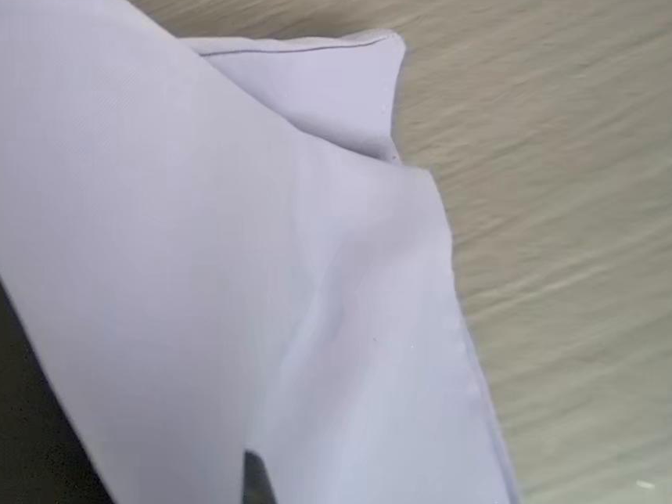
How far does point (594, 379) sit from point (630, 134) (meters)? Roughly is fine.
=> 0.10 m
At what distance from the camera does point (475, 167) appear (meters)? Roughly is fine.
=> 0.25 m
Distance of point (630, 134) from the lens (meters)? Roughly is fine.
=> 0.26 m
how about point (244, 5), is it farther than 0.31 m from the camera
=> No
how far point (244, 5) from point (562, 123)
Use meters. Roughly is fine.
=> 0.15 m
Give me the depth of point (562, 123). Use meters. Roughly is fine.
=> 0.26 m
